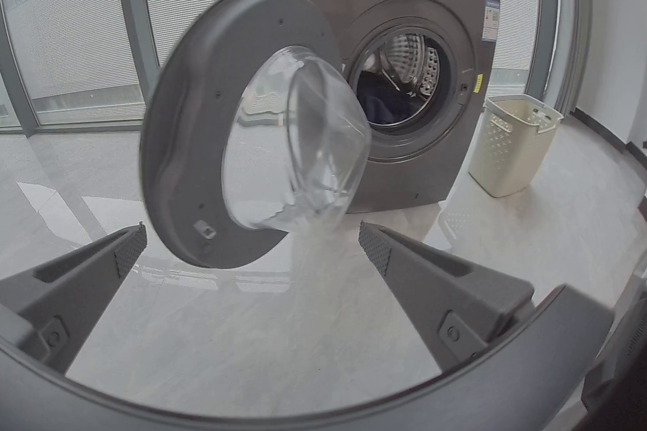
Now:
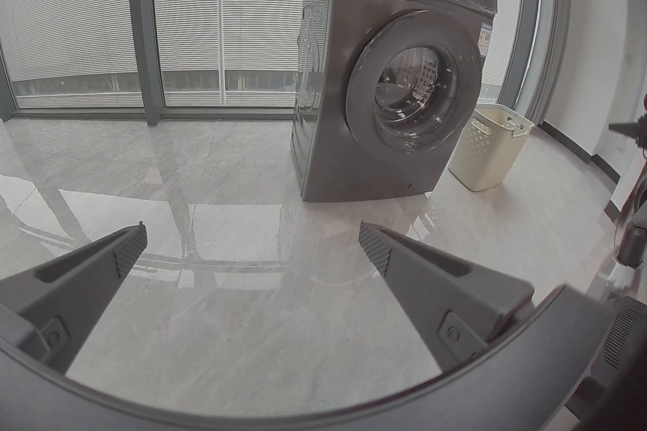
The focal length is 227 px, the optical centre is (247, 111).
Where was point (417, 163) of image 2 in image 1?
[423, 170]
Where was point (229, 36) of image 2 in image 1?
hidden
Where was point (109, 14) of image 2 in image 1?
[110, 32]
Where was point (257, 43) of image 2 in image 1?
hidden
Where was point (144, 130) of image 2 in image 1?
hidden
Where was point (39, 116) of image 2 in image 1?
[58, 131]
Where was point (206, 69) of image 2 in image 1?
hidden
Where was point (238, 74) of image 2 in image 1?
hidden
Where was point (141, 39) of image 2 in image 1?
[139, 55]
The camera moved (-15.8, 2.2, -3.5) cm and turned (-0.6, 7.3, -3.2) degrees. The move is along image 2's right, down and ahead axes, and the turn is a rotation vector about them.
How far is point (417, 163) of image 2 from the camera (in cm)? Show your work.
Match in image 1: (423, 170)
Lens distortion: too large to triangulate
Estimated depth ~ 69.9 cm
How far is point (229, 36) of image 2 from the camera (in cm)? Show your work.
Match in image 1: hidden, so can't triangulate
Estimated depth ~ 127.6 cm
